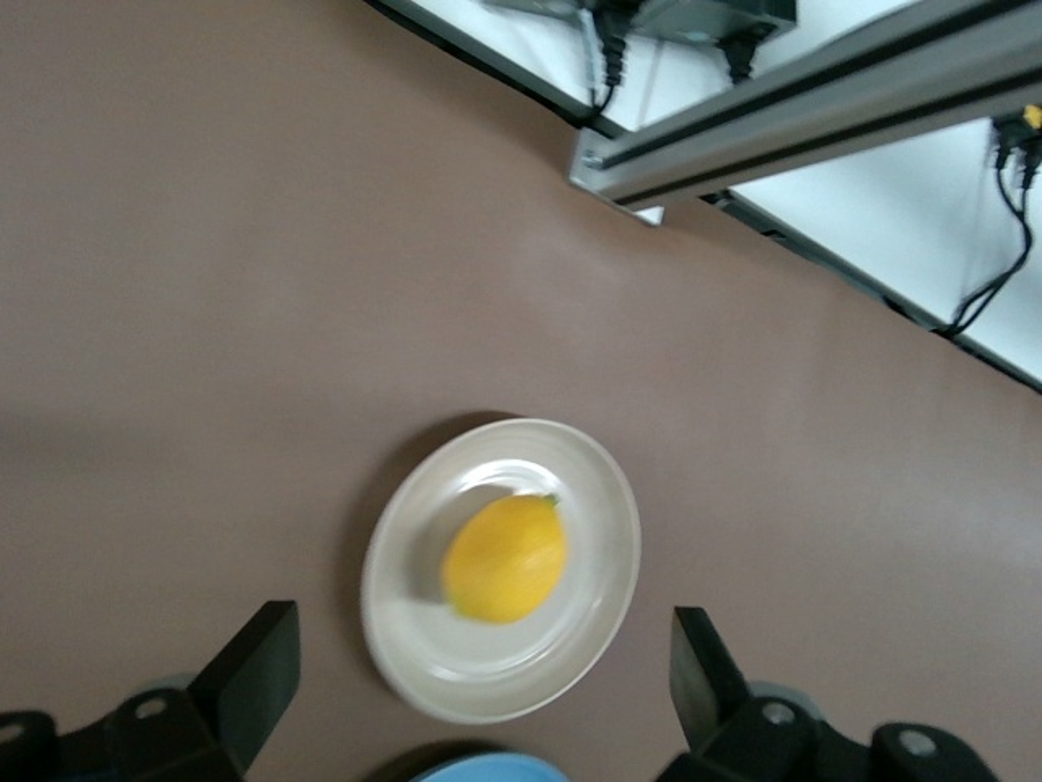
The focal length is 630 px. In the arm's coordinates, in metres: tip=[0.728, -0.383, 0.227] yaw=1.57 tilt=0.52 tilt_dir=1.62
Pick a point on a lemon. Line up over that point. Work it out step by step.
Lemon: pixel (505, 561)
Going straight down, the gripper lands at: (312, 489)
Offset right in the picture ≈ 0.089 m
Offset up in the picture ≈ -0.039 m
Picture right, in the arm's axes = (cos(yaw), sin(yaw)) = (cos(1.57), sin(1.57)) = (0.001, 1.000)
Picture up, in the arm's axes = (-sin(yaw), cos(yaw)) = (-1.000, 0.001)
Move = offset right × picture right + offset up × picture up = 0.089 × (0.001, 1.000) + (-0.039) × (-1.000, 0.001) = (0.039, 0.089) m
New position = tip + move = (0.728, -0.383) + (0.039, 0.089) = (0.767, -0.294) m
Length of the move = √(0.039² + 0.089²) = 0.097 m
Lined up before the move (within 0.02 m)? 0.097 ≥ 0.02, so no
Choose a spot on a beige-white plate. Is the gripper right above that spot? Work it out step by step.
Beige-white plate: pixel (461, 668)
Going straight down, the gripper lands at: (312, 489)
Offset right in the picture ≈ 0.085 m
Offset up in the picture ≈ -0.125 m
Picture right, in the arm's axes = (cos(yaw), sin(yaw)) = (cos(1.57), sin(1.57)) = (0.001, 1.000)
Picture up, in the arm's axes = (-sin(yaw), cos(yaw)) = (-1.000, 0.001)
Move = offset right × picture right + offset up × picture up = 0.085 × (0.001, 1.000) + (-0.125) × (-1.000, 0.001) = (0.125, 0.085) m
New position = tip + move = (0.728, -0.383) + (0.125, 0.085) = (0.853, -0.298) m
Length of the move = √(0.125² + 0.085²) = 0.151 m
Lined up (within 0.02 m)? 0.151 ≥ 0.02, so no
